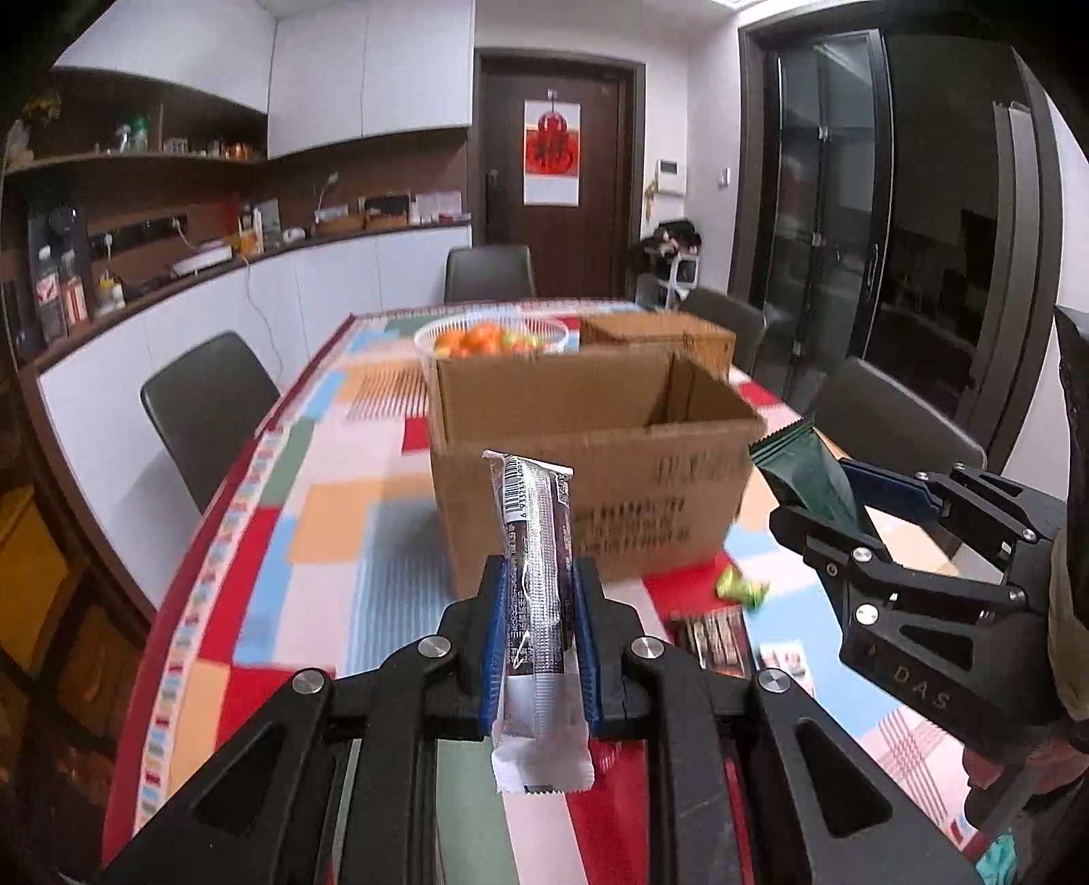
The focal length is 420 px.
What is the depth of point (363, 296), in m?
1.767
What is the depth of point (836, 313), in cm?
126.4
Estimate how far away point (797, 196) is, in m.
1.272
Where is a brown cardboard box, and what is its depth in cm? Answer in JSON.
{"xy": [652, 434], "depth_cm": 24.4}
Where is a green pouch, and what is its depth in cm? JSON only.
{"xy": [803, 474], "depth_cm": 14.2}
